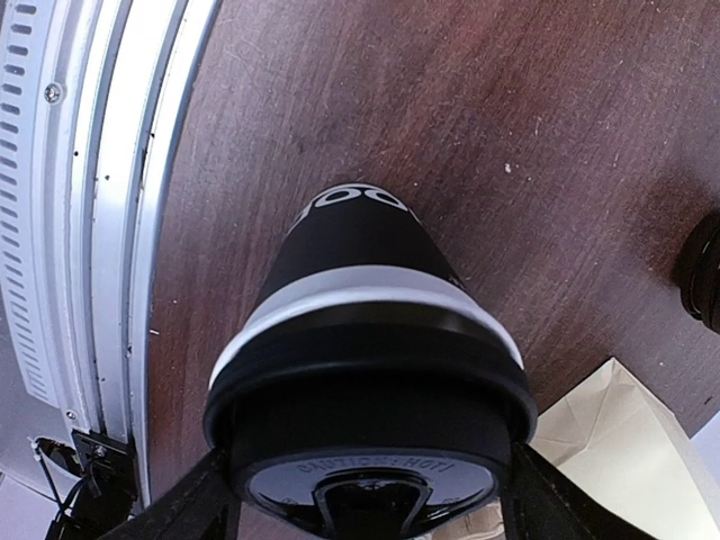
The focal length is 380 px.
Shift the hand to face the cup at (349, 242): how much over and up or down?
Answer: The lateral and vertical move bringing the gripper in line with the cup at (349, 242) is 0.2 inches left and 2.0 inches up.
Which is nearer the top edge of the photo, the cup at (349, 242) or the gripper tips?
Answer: The cup at (349, 242) is closer to the top edge than the gripper tips.
